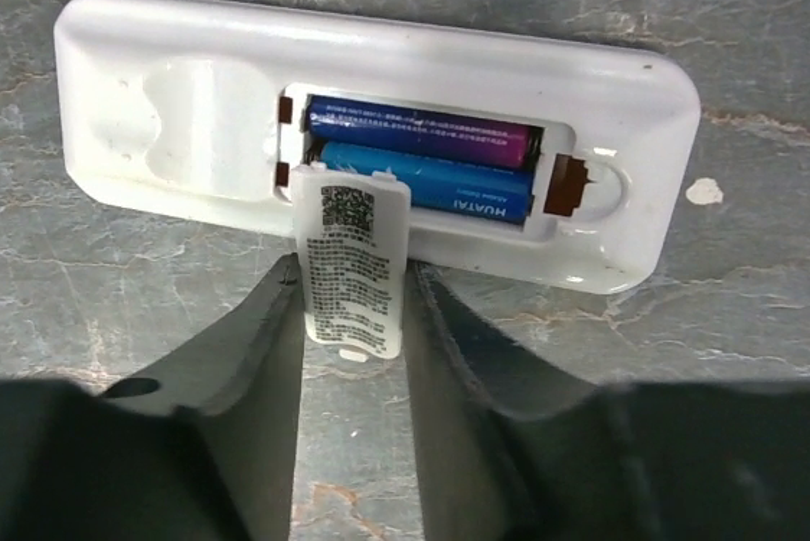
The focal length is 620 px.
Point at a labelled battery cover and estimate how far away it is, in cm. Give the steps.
Pixel: (352, 205)
Opposite edges: (300, 262), (405, 262)
Size in the image = 405 - 300 = 105 px
Physical size ≈ 2.2 cm
Distance from the camera = focal length · physical size / size in the image = 620 · 2.2 / 105 = 13.0 cm
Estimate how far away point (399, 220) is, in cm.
12.2
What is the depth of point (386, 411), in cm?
17.0
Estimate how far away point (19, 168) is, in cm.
16.7
